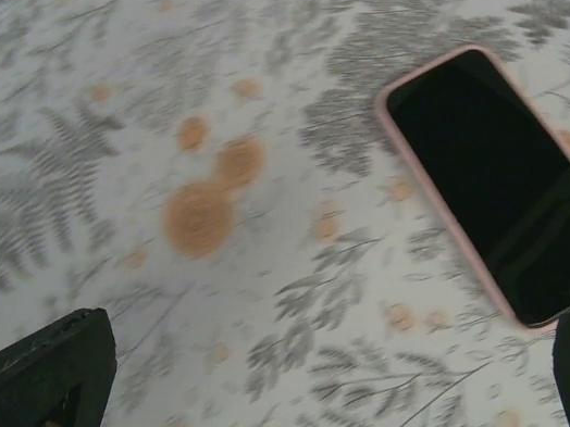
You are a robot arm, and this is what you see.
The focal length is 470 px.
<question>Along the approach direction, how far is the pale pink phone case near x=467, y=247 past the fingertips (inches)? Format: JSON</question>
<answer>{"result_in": 5.1}</answer>
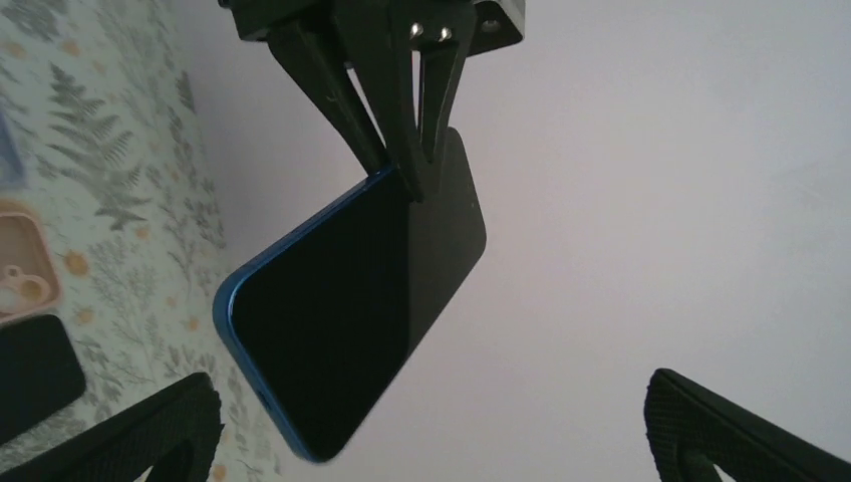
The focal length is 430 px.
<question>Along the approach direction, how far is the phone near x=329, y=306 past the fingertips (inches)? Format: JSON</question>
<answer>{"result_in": 1.8}</answer>
